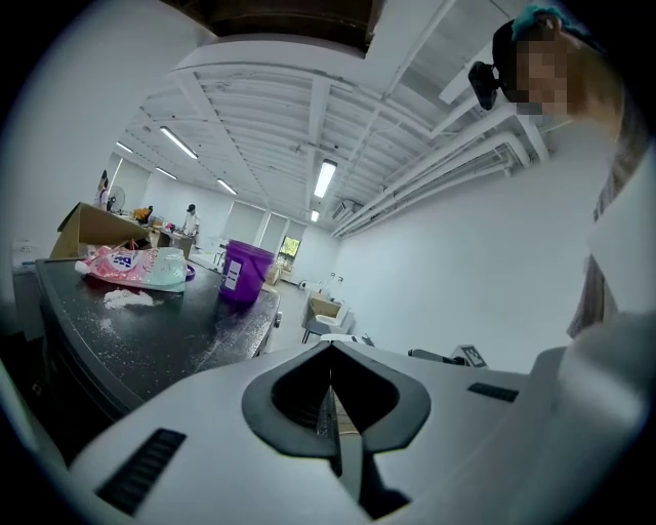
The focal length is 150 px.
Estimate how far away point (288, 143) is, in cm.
199.6
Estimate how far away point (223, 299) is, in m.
0.39
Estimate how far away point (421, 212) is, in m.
1.81
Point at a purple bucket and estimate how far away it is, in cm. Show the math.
Location: (245, 272)
Endpoints: (223, 268), (263, 283)
Apparent span = √((263 - 223)² + (283 - 268)²) = 43 px
Real span ≈ 12.6 cm
Depth = focal length × real span / apparent span = 150 × 12.6 / 43 = 44.0 cm
